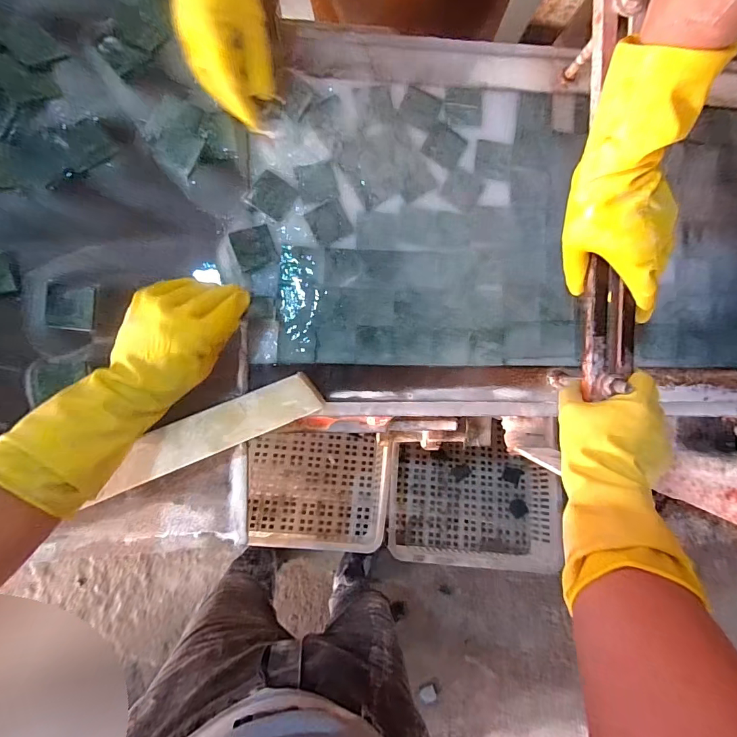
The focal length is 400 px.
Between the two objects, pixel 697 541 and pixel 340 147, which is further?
pixel 697 541

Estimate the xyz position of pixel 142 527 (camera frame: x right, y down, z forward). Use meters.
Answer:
(-0.263, 0.186, 0.484)

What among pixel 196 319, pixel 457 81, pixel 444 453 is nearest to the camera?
pixel 196 319

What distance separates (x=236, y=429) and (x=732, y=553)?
5.528 ft

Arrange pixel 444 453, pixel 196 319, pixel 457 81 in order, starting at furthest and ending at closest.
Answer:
pixel 444 453 → pixel 457 81 → pixel 196 319

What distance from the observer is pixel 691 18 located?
0.244 meters

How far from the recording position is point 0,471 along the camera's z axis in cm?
33.1

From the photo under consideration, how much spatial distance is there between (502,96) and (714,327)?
40.7cm

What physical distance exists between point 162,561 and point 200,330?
99.9 cm

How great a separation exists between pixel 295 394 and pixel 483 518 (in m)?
0.782

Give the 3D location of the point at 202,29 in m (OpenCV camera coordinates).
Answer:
(-0.157, -0.323, 0.378)

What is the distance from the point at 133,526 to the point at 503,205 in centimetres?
59.3

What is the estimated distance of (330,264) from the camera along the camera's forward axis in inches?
19.43

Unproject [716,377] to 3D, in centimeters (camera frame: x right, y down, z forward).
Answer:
(47.0, 1.2, 50.7)

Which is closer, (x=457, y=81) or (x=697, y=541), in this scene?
(x=457, y=81)

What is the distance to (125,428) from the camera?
0.384 metres

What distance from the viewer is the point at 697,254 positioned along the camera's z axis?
494 millimetres

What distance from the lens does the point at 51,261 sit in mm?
454

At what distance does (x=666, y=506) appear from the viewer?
1122 millimetres

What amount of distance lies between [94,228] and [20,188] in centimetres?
7.6

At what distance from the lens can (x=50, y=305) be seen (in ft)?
1.493

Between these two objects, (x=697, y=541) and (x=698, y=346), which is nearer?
(x=698, y=346)

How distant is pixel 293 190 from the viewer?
1.585 ft
